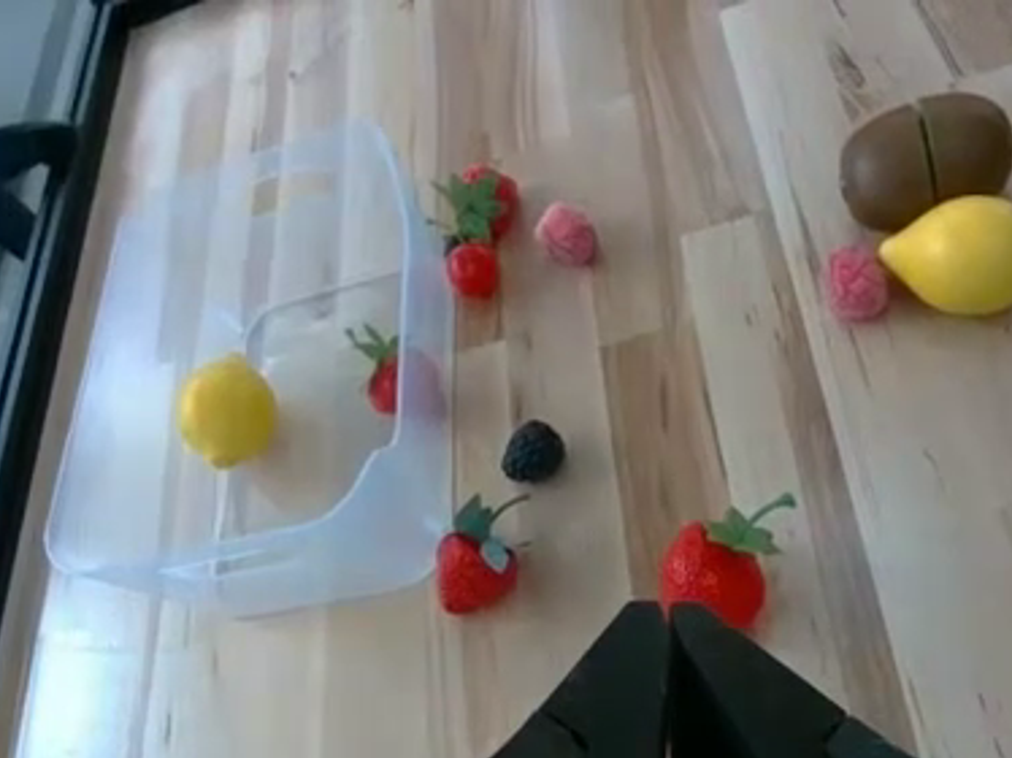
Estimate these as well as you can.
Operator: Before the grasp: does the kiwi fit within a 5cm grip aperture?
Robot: Yep.
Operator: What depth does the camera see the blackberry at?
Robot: About 35.0cm.
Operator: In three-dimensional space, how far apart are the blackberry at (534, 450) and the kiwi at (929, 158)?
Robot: About 18.7cm.
